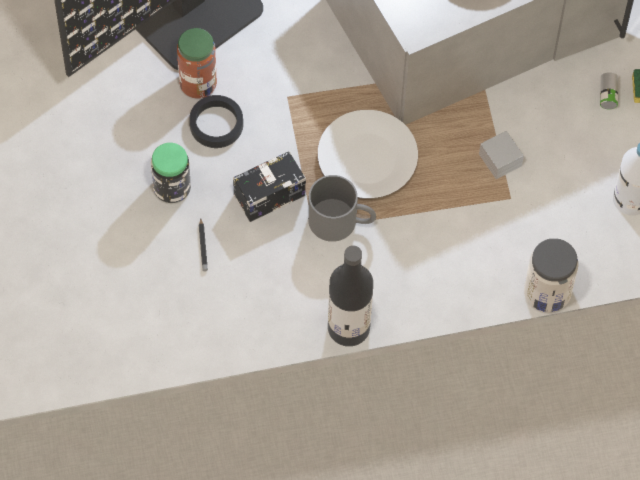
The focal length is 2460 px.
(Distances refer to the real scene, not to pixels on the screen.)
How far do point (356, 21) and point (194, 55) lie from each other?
31.7 cm

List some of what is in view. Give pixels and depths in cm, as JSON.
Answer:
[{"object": "box", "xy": [269, 186], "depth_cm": 442.5}]

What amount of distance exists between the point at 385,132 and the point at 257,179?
10.89 inches

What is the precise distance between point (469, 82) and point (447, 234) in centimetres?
29.5

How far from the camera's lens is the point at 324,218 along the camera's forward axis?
4.379 m

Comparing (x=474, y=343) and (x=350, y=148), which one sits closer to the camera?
(x=350, y=148)

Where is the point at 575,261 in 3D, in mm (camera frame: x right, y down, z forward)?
(446, 38, 4290)

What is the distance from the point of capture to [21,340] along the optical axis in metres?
4.362

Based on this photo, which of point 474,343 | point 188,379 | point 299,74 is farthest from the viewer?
point 474,343

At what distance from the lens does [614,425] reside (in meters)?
5.107

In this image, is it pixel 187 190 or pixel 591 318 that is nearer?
pixel 187 190

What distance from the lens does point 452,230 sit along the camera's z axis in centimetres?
447.0

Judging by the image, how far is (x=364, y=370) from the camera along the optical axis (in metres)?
5.154

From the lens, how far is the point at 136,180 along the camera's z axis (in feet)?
14.785

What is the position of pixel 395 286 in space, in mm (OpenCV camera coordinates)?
(136, 84, 4419)

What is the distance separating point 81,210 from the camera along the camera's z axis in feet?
14.691

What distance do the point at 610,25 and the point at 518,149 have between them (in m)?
0.312

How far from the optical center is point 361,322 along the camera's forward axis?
4.285 metres
